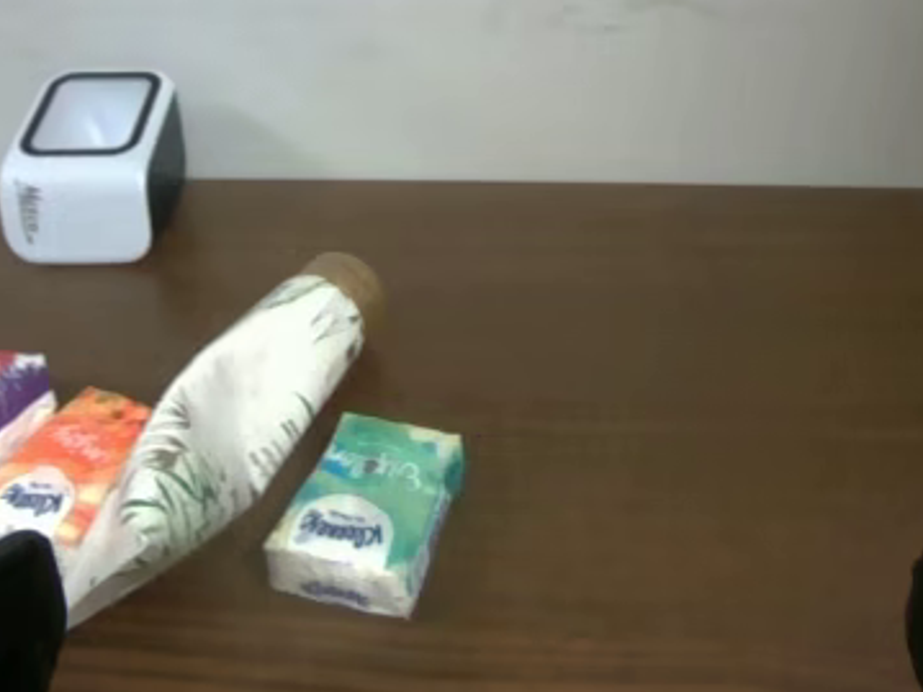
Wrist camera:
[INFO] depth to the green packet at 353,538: 28.6 cm
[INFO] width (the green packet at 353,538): 5.2 cm
